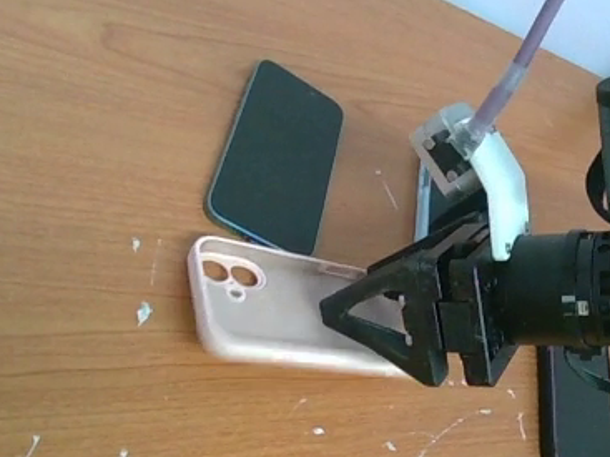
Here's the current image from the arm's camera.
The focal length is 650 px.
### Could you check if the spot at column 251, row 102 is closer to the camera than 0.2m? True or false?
False

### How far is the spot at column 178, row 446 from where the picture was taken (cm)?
29.9cm

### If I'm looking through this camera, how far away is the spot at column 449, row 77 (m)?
0.623m

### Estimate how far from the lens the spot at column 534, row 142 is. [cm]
65.5cm

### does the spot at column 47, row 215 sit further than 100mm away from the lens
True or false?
True

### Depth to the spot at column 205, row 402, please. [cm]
31.6cm

